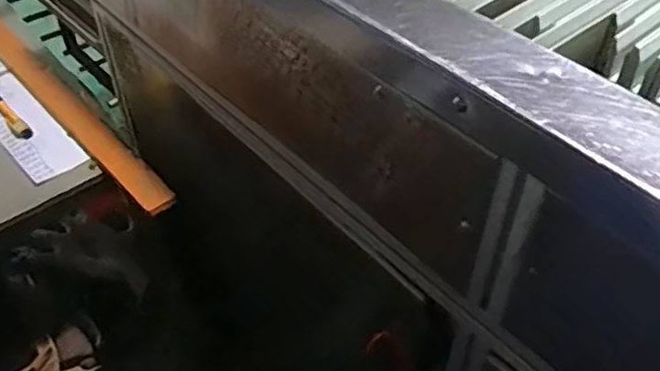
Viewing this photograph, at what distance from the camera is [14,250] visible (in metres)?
0.944

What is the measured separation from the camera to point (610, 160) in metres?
0.328

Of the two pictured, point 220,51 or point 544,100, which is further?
point 220,51

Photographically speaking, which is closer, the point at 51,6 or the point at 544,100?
the point at 544,100

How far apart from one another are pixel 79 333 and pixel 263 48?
0.501 m

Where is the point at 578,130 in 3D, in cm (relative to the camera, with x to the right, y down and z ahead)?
(12.8, -2.8, 34.0)

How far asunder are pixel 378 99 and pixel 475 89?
88mm

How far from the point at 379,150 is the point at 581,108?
15.5 cm

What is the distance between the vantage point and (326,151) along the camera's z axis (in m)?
0.541

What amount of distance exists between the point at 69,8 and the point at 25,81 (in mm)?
579

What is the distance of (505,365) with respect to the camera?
1.566 feet

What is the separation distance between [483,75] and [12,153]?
22.36 inches

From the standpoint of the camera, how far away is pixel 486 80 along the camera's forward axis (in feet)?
1.212

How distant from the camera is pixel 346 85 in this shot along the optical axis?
18.41 inches

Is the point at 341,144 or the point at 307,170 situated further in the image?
the point at 307,170

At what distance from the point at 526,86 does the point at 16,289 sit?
80.4 centimetres

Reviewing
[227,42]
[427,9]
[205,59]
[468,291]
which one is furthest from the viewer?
[205,59]

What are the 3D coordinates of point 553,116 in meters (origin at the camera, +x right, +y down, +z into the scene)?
(0.118, -0.037, 0.348)

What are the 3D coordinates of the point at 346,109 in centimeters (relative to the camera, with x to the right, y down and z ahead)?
(1.2, -5.5, 48.1)

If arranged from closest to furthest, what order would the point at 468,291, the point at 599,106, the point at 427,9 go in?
the point at 599,106 < the point at 427,9 < the point at 468,291

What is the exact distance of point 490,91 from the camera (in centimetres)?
36.2

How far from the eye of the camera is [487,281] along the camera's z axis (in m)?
0.442

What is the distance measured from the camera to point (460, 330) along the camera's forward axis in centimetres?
49.3
